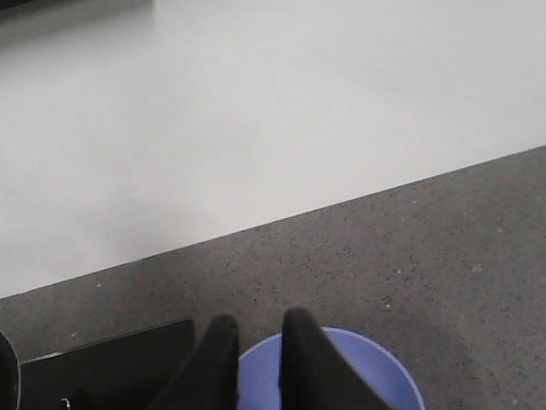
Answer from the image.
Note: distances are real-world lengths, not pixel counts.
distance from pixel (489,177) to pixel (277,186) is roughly 22 centimeters
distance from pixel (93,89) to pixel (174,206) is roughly 15 centimeters
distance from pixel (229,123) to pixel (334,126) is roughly 10 centimeters
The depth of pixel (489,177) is 58 centimeters.
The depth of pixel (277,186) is 60 centimeters.
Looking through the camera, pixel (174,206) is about 58 centimeters away.
